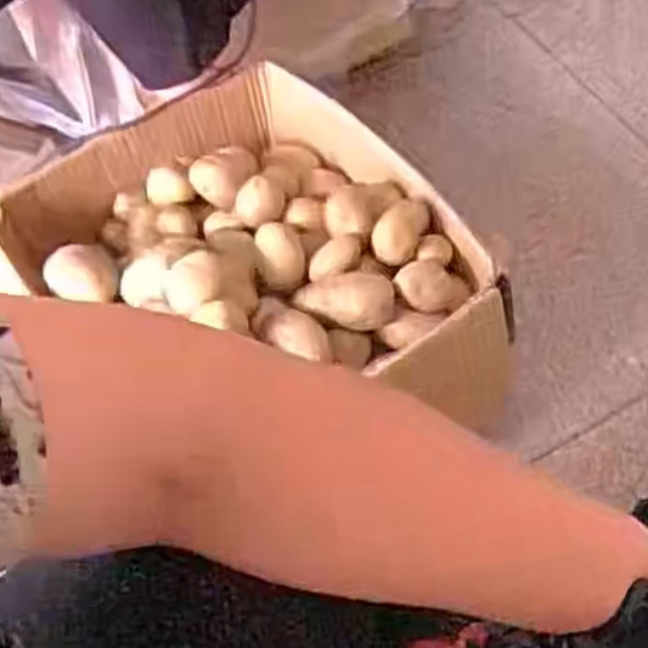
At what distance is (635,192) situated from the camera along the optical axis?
1.05 meters

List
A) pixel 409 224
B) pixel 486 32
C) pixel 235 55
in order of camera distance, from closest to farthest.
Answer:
1. pixel 409 224
2. pixel 235 55
3. pixel 486 32

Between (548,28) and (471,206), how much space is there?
32.8 cm

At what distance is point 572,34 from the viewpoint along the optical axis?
120.5cm

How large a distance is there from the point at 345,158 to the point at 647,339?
38.0 cm

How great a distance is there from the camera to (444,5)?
1211 mm

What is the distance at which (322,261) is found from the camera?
781 millimetres

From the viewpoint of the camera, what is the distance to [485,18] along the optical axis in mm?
1203

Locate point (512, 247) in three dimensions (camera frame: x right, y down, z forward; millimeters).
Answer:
(223, -91, 1027)

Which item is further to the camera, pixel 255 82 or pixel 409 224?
pixel 255 82

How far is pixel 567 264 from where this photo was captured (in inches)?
39.73

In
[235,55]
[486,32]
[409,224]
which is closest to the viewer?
[409,224]

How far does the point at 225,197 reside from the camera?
0.88 metres

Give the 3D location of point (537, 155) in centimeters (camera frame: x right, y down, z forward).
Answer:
(27.1, -21.4, 110.1)

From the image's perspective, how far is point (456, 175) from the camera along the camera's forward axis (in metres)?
1.08

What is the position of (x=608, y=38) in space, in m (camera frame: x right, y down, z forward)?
(0.397, -0.398, 1.210)

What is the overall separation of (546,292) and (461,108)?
10.91 inches

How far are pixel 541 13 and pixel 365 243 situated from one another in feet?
2.06

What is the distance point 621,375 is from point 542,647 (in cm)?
59.4

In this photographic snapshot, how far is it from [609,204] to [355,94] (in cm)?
33.8

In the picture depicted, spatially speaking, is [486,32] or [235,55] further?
[486,32]

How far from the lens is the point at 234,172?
898 millimetres
